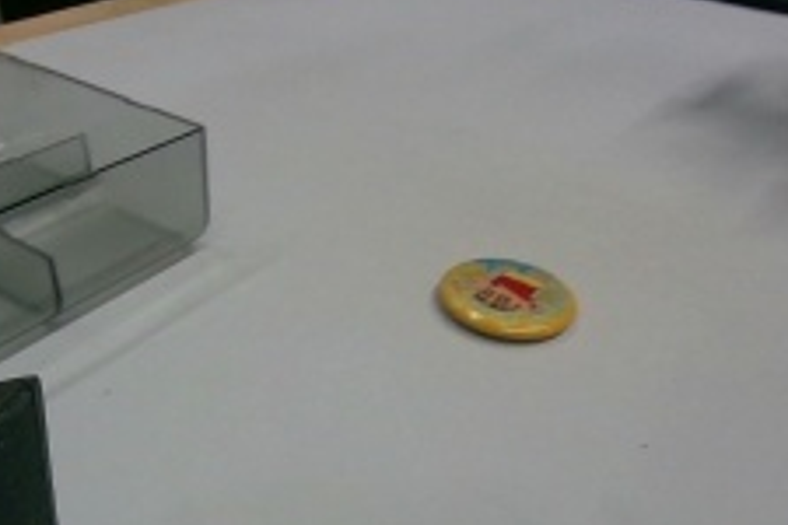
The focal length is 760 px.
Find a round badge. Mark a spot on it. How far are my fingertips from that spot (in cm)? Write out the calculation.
Where the fingertips would meet: at (418, 428), depth ≈ 11.4 cm
Round badge: at (499, 295), depth ≈ 24.2 cm
Forward = object depth - fingertip depth = 24.2 - 11.4 = 12.8 cm
Right of the fingertips ≈ 3.7 cm
Down from the fingertips ≈ -3.4 cm
Distance = √(forward² + right² + down²) = √(12.8² + 3.7² + (-3.4)²) = 13.8 cm
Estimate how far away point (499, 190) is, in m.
0.31
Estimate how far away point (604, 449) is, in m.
0.20
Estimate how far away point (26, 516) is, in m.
0.08
